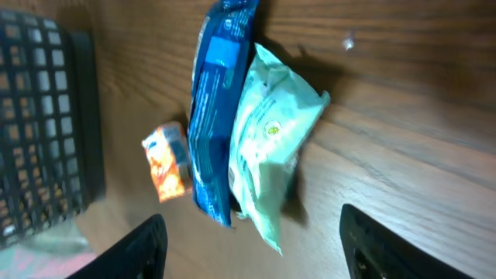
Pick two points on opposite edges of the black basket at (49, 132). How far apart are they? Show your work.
Physical size ≈ 33.3 cm
Edge pixels: (51, 20), (51, 225)
Size in pixels = 225 - 20 = 205 px
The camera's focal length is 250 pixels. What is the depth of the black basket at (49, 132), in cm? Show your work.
Depth = focal length · physical size / size in pixels = 250 · 33.3 / 205 = 40.6 cm
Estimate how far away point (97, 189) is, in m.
0.479
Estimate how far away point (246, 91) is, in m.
0.166
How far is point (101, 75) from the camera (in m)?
0.397
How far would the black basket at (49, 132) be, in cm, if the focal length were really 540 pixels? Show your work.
Depth = focal length · physical size / size in pixels = 540 · 33.3 / 205 = 87.7 cm
